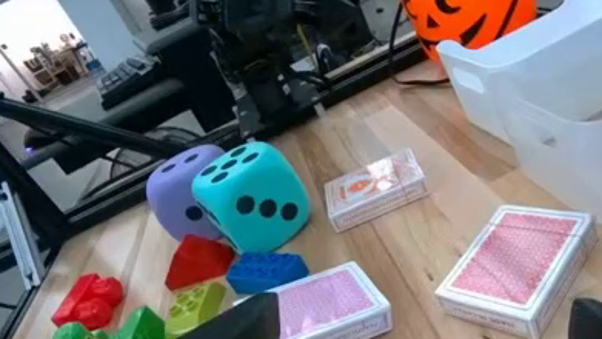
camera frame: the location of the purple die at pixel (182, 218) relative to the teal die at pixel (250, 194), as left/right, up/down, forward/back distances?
Left 0.089 m, down 0.018 m and forward 0.076 m

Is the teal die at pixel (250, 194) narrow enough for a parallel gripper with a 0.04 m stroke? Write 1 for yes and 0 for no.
0

